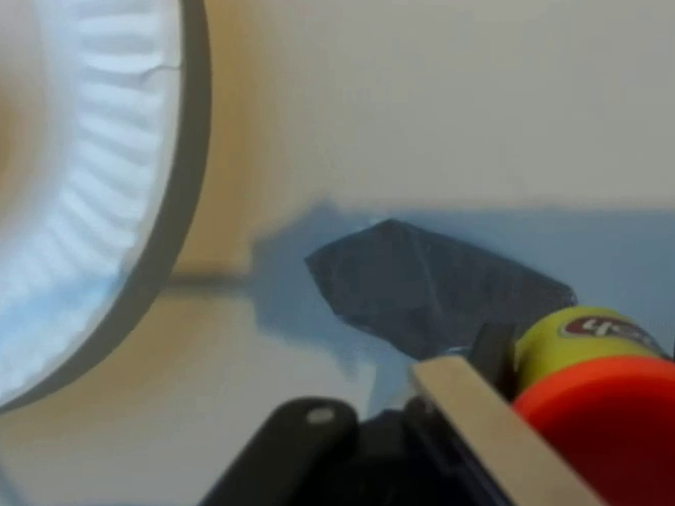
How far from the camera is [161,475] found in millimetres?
247

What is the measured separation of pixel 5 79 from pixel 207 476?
12.8cm

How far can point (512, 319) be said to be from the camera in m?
0.20

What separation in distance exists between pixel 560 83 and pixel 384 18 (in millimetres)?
47

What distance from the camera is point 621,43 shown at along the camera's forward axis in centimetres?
17.4

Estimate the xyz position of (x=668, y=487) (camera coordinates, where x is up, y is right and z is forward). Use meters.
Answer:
(-0.042, 0.059, 0.125)

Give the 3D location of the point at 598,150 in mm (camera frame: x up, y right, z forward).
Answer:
(27, 66, 184)

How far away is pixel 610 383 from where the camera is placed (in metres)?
0.12

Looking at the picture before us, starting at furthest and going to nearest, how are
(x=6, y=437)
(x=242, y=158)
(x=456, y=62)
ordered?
(x=6, y=437) → (x=242, y=158) → (x=456, y=62)

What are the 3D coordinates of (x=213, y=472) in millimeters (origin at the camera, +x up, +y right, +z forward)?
(-69, -38, 243)

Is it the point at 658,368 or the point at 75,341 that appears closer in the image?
the point at 658,368

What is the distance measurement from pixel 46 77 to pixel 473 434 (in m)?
0.15

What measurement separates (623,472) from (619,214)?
8.2 cm

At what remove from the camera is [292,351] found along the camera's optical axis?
0.22 meters

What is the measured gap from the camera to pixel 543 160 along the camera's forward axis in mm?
188

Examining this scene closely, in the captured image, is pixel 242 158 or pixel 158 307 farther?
pixel 158 307

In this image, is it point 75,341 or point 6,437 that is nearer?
point 75,341

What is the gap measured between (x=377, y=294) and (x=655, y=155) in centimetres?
8.4

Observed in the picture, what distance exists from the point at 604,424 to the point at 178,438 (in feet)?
0.50

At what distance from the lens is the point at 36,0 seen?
0.20 metres

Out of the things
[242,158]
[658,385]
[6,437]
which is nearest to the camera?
[658,385]

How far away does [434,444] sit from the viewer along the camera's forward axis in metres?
0.11

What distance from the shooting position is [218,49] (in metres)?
0.20
